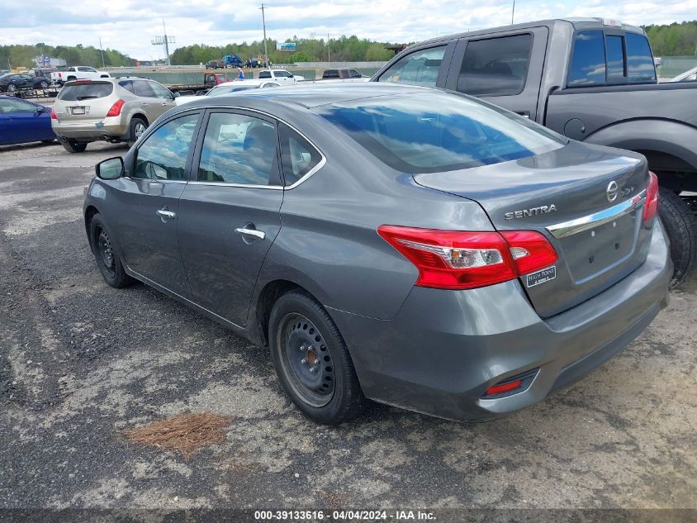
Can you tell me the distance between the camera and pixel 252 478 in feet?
8.90

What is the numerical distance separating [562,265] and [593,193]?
38 centimetres

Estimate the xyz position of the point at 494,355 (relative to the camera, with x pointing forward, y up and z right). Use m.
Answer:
(2.28, -0.36, 0.56)

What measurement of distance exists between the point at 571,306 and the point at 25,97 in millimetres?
38733

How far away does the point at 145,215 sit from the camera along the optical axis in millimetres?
4091

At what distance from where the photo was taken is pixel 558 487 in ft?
8.37

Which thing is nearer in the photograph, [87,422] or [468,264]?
[468,264]

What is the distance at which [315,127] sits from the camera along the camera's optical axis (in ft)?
9.71

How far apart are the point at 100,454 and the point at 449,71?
4470mm

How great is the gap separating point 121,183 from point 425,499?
10.6 feet

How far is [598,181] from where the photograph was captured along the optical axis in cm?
261

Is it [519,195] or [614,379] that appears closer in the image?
[519,195]

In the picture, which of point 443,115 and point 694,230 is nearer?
point 443,115

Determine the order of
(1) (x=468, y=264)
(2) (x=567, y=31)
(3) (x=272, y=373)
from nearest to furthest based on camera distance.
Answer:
(1) (x=468, y=264)
(3) (x=272, y=373)
(2) (x=567, y=31)

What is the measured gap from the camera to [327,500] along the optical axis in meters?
2.56

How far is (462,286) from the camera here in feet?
7.45

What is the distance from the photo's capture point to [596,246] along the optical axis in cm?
260

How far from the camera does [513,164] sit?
9.33 ft

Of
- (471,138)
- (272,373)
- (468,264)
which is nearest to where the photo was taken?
(468,264)

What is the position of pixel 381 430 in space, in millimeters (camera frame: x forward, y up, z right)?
(3033, -861, 170)

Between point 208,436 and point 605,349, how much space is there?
1975 mm

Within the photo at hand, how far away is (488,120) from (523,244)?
136 centimetres

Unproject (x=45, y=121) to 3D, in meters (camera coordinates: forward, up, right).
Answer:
(16.18, 3.81, -8.21)
